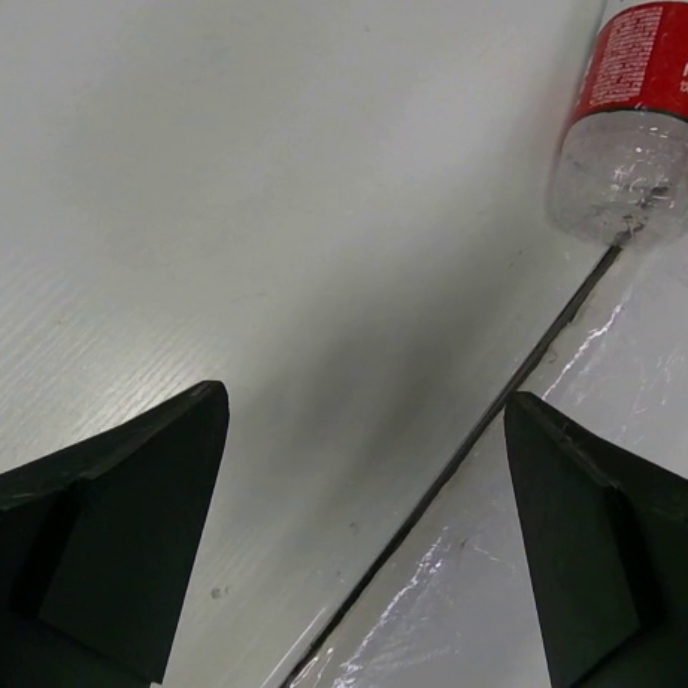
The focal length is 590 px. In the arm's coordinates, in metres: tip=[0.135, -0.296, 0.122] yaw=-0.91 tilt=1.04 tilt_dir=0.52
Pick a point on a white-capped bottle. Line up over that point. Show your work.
White-capped bottle: at (636, 158)
Going straight down, the gripper lands at: (316, 408)
Error right in the picture ≈ 0.122 m
Error up in the picture ≈ 0.102 m
Picture right, in the arm's axes = (cos(yaw), sin(yaw)) = (cos(-0.91), sin(-0.91)) = (0.614, -0.790)
Picture up, in the arm's axes = (-sin(yaw), cos(yaw)) = (0.790, 0.614)
Move = error right × picture right + error up × picture up = 0.122 × (0.614, -0.790) + 0.102 × (0.790, 0.614) = (0.155, -0.034) m
Target = tip + move = (0.135, -0.296) + (0.155, -0.034) = (0.290, -0.330) m
Length of the move = √(0.155² + (-0.034)²) = 0.159 m
Lined up to begin with (within 0.02 m)? 0.159 ≥ 0.02, so no
